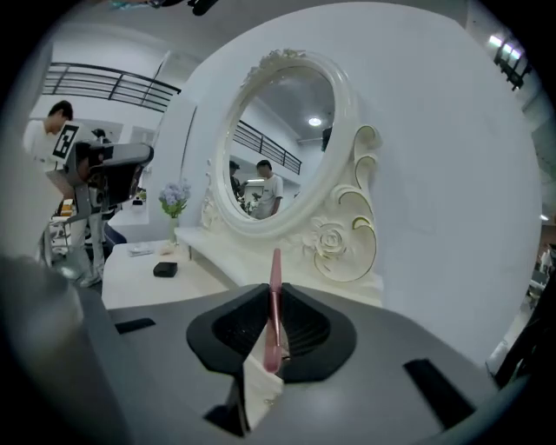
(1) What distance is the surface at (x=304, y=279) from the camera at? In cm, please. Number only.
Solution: 27.0
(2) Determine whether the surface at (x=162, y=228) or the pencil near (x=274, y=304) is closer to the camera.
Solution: pencil near (x=274, y=304)
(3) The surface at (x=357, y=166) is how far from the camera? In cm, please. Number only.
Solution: 20.9
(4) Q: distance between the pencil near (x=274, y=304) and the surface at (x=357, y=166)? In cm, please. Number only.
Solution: 24.9
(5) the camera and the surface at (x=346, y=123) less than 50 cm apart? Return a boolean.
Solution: True
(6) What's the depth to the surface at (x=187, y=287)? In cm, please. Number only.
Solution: 28.9
